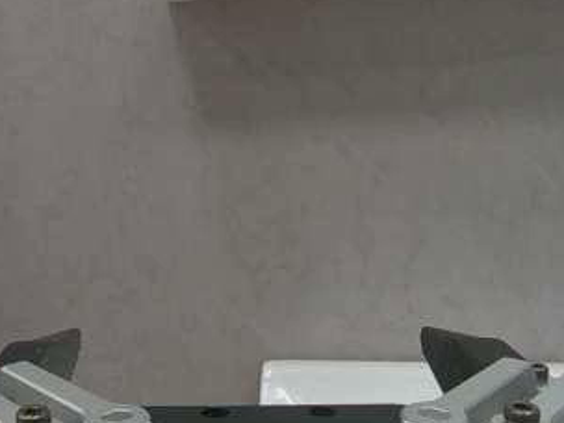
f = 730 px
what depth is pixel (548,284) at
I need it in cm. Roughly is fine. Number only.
71
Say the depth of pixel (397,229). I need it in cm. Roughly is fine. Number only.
71
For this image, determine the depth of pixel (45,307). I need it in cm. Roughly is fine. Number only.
76
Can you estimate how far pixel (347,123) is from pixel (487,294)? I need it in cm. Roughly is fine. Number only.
21
